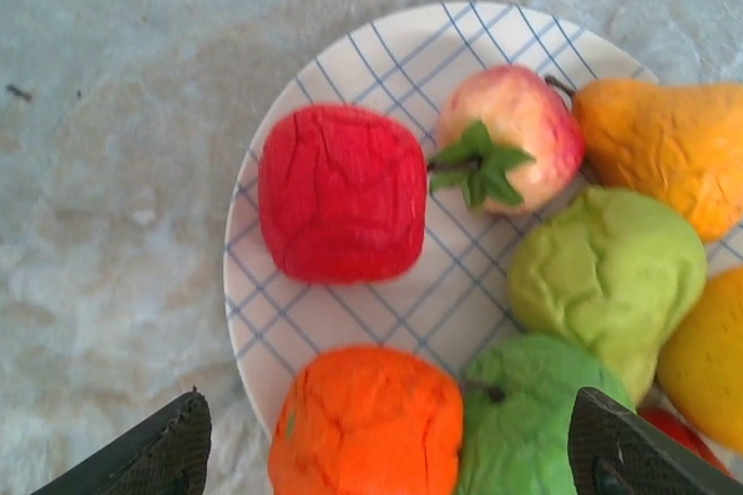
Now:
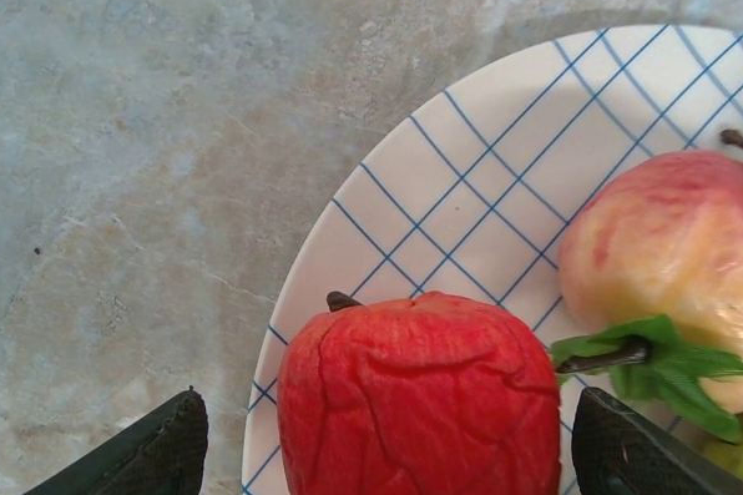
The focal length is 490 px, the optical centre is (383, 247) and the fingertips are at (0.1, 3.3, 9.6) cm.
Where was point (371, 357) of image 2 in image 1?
[324, 112]
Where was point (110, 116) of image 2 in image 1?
[138, 12]
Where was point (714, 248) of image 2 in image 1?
[510, 96]
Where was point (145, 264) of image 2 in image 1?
[158, 113]
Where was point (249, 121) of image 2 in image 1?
[238, 30]
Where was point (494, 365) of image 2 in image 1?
[389, 130]
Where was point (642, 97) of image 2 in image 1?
[498, 50]
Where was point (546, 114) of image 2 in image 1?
[437, 51]
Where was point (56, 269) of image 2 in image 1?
[92, 108]
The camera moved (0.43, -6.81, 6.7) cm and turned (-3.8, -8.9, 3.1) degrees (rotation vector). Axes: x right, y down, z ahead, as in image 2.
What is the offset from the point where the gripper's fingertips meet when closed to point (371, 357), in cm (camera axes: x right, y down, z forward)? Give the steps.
Match in image 1: (324, 112)
Lens distortion: small
Without the rotation = (324, 112) rotated by (3.8, 8.9, -3.1) degrees = (392, 79)
Shift in y = 79 - 357 = -278 px
Pixels from centre = 79 - 247 = -168 px
Depth = (focal length * move down - pixels from centre * move ahead) / shift = (490 * (-6.81) - (-168) * 6.7) / (-278) = (-3336.9 - (-1125.6)) / (-278) = -2211.3 / (-278) = 8.0 cm
Right of the camera = (x - centre x) * depth / focal length = (371 - 383) * 8.0 / 490 = -0.2 cm
Down from the camera = (y - centre y) * depth / focal length = (357 - 247) * 8.0 / 490 = 1.8 cm
Offset = (right, down, depth) - fingertips = (-0.2, 1.8, 8.0) - (0.1, 3.3, 9.6) = (-0.3, -1.5, -1.6) cm
Would closing now pinch that exact spot? no
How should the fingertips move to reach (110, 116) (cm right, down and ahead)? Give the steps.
Match in image 1: (138, 12)
Lens distortion: small
Without the rotation = (138, 12) rotated by (3.8, 8.9, -3.1) degrees = (208, -1)
Shift in y = -1 - 116 = -117 px
Pixels from centre = -1 - 247 = -248 px
Depth = (focal length * move down - pixels from centre * move ahead) / shift = (490 * (-6.81) - (-248) * 6.7) / (-117) = (-3336.9 - (-1661.6)) / (-117) = -1675.3 / (-117) = 14.3 cm
Right of the camera = (x - centre x) * depth / focal length = (110 - 383) * 14.3 / 490 = -8.0 cm
Down from the camera = (y - centre y) * depth / focal length = (116 - 247) * 14.3 / 490 = -3.8 cm
Offset = (right, down, depth) - fingertips = (-8.0, -3.8, 14.3) - (0.1, 3.3, 9.6) = (-8.1, -7.1, 4.7) cm
Would closing now pinch that exact spot? no
